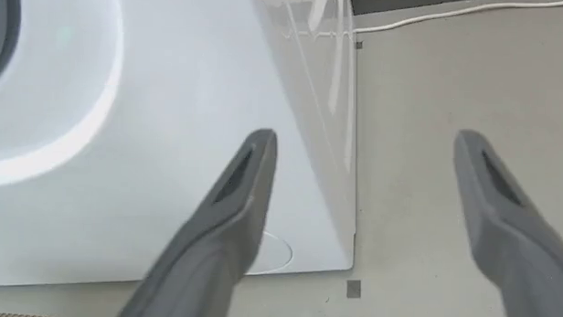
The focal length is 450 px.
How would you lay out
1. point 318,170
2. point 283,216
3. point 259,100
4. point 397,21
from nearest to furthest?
point 259,100 < point 318,170 < point 283,216 < point 397,21

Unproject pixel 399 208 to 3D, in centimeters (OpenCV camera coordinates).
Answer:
(15.4, 6.5, 57.5)

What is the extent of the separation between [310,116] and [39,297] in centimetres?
47.8

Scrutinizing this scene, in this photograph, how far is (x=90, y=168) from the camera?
40.4 centimetres

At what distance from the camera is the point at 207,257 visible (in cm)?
8.5

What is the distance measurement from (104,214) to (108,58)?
180 mm

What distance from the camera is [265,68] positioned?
30.4 centimetres

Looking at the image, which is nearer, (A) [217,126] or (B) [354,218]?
(A) [217,126]

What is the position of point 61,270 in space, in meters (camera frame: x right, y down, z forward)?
(-0.247, 0.128, 0.561)

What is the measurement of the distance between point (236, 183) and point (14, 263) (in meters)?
0.55

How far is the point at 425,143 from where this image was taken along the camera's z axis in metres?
0.62

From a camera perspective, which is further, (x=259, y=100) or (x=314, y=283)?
(x=314, y=283)

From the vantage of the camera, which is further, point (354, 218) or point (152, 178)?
point (354, 218)

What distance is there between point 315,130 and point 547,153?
1.214ft

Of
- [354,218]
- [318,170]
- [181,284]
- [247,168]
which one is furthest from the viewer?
[354,218]

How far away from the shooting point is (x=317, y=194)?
0.40 m

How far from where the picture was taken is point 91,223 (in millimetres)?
471

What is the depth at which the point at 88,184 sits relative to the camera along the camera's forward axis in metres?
0.42

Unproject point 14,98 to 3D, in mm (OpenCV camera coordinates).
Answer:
(-203, -47, 383)

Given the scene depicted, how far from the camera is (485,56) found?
688mm

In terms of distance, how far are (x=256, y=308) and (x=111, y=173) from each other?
0.25 metres

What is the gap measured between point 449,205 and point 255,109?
0.34 m

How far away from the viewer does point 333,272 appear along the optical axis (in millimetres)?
549
